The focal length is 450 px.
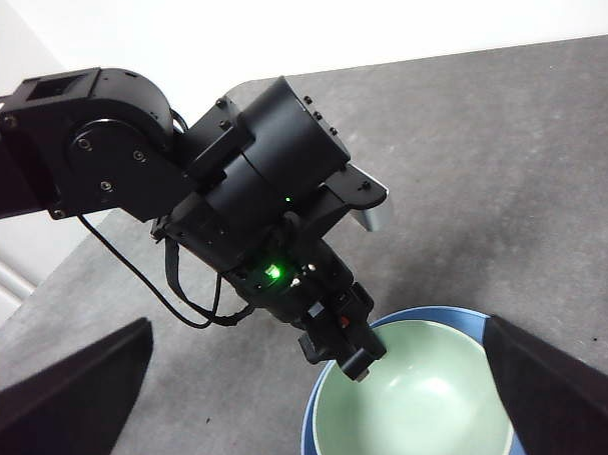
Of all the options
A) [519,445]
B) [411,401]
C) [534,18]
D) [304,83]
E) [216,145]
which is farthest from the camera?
[304,83]

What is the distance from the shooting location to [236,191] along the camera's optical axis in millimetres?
242

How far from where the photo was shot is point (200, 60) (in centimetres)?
103.1

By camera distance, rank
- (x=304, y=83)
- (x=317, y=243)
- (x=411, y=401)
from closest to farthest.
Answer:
(x=317, y=243), (x=411, y=401), (x=304, y=83)

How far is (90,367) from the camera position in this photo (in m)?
0.096

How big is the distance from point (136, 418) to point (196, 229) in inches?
13.16

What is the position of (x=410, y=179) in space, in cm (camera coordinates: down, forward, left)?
(-6.0, 56.1, -13.3)

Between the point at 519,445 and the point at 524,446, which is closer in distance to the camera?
the point at 524,446

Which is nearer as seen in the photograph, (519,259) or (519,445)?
(519,445)

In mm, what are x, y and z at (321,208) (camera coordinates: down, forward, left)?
(-11, 260, -10)

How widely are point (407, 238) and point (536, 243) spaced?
129mm

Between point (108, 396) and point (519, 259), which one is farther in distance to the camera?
point (519, 259)

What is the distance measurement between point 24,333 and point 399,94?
684mm

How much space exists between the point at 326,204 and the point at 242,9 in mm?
743

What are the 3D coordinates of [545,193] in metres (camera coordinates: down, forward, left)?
(-0.035, 0.454, -0.246)

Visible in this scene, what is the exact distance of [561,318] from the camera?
363 mm

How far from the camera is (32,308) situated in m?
0.742

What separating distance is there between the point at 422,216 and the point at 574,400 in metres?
0.436

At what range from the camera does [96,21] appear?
1.094m

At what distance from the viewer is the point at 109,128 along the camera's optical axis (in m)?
0.212

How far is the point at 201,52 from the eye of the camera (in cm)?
100.9

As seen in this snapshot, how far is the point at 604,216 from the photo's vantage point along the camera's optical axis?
408 mm

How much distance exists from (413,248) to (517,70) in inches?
12.91
